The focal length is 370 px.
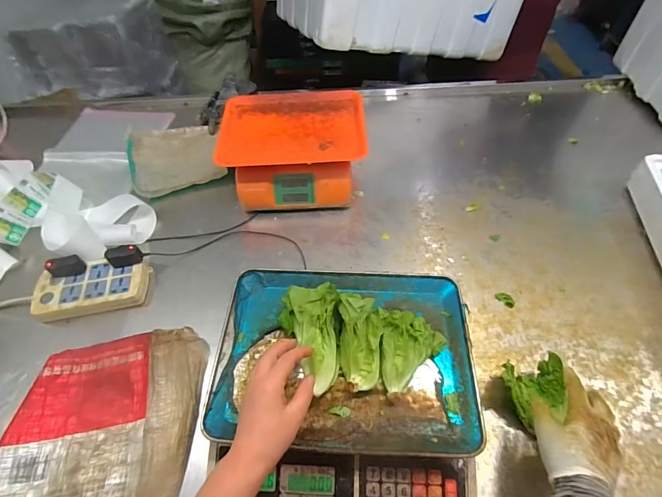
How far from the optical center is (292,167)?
0.728m

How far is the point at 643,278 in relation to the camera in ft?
2.169

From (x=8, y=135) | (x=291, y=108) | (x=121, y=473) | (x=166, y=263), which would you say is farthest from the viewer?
(x=8, y=135)

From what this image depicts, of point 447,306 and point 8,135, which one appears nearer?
point 447,306

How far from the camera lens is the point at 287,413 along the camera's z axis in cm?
37.6

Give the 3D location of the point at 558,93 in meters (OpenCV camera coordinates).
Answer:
(0.591, -0.401, 0.968)

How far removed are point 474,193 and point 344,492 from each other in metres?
0.610

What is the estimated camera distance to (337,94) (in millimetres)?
818

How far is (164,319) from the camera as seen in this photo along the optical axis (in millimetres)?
636

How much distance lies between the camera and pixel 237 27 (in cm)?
161.9

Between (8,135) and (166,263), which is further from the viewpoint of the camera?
(8,135)

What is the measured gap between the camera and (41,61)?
112.6 centimetres

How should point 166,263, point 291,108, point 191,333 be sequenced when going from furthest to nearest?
point 291,108 > point 166,263 > point 191,333

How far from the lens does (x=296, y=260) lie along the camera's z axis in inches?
27.66

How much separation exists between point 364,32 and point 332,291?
758 millimetres

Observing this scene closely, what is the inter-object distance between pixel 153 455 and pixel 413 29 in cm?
107.2

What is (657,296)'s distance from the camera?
2.099ft

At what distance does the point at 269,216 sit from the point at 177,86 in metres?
0.979

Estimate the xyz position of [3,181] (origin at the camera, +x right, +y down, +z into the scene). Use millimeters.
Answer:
(-689, -142, 788)

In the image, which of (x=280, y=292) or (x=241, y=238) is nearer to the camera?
(x=280, y=292)

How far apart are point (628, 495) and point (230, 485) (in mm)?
502

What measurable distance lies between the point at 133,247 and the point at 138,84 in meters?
0.806

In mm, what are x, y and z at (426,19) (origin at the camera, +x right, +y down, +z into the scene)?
(248, -594, 971)
